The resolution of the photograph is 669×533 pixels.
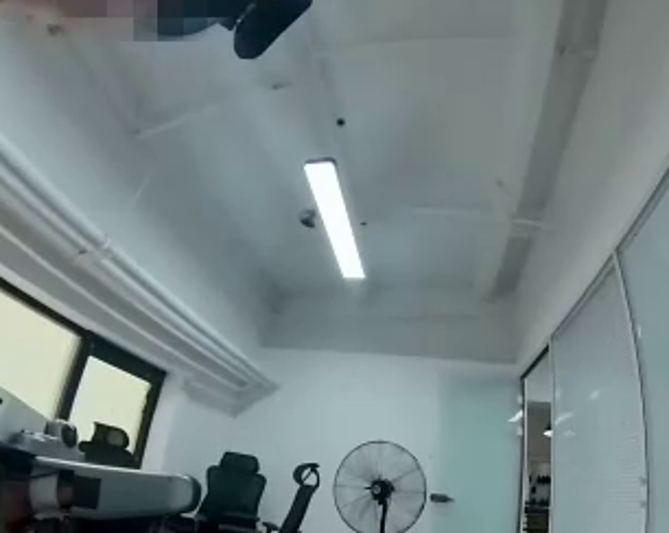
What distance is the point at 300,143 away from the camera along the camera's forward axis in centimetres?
273.0

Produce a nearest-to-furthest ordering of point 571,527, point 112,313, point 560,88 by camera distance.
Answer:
1. point 571,527
2. point 560,88
3. point 112,313

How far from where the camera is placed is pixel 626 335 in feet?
4.154

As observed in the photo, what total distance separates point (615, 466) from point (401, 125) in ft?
8.448

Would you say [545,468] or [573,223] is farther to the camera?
[545,468]

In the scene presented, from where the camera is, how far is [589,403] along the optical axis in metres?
1.485

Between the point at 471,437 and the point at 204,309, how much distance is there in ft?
9.619

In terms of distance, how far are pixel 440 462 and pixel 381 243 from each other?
7.598ft

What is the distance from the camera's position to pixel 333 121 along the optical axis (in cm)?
248.1

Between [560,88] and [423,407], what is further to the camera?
[423,407]

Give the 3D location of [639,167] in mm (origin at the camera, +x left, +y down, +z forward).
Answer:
(-1439, -607, 1294)

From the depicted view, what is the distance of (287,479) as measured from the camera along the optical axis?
2923mm

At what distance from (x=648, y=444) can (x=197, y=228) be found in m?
3.642

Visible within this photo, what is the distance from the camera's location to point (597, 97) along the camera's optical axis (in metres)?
1.764

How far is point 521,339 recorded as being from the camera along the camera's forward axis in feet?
10.189

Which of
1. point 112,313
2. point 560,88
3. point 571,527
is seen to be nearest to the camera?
point 571,527

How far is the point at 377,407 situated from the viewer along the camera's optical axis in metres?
3.176

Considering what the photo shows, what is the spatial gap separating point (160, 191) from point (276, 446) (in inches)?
106.44

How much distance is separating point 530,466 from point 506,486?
339mm

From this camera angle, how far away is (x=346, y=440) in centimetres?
303.2

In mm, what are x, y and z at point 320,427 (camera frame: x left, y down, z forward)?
(183, 1659, 3194)

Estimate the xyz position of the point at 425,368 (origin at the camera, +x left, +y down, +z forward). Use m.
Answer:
(-0.970, 1.060, 3.332)

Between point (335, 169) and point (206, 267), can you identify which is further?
point (206, 267)
